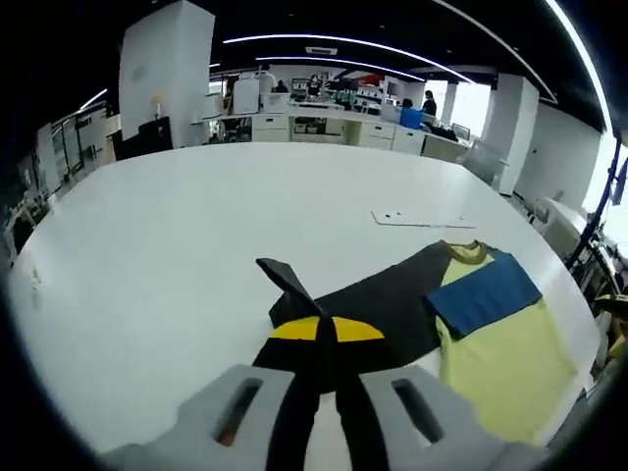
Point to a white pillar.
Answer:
[161, 73]

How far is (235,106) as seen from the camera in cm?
175.4

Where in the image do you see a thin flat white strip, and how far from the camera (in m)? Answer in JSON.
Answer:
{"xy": [422, 217], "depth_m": 0.443}

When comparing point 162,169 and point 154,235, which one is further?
point 162,169

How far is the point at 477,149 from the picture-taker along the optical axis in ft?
6.844

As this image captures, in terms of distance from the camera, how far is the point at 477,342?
194mm

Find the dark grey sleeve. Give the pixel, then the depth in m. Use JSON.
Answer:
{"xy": [368, 299], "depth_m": 0.256}

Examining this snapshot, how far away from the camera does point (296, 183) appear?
513mm

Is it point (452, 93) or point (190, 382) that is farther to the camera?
point (452, 93)

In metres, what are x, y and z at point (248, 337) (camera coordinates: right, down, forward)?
(-0.085, 0.120, 0.201)

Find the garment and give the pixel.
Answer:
(506,357)

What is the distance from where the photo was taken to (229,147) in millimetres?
767

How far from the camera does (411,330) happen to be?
8.56 inches

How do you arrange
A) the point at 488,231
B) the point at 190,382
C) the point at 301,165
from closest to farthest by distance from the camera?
the point at 190,382 → the point at 488,231 → the point at 301,165

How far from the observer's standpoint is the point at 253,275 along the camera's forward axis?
10.83 inches

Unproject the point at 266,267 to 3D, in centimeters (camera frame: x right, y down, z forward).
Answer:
(-4.2, 2.7, 14.7)

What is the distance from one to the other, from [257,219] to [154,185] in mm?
427

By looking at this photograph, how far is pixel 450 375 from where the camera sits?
16.4 cm

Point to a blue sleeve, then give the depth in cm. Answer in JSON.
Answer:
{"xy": [486, 295], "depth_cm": 25.8}

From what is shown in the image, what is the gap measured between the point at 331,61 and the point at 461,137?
4.548m

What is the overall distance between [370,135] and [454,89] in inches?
205.66

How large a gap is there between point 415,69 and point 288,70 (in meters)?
4.146

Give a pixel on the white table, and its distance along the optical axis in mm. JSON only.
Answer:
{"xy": [167, 245], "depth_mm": 295}
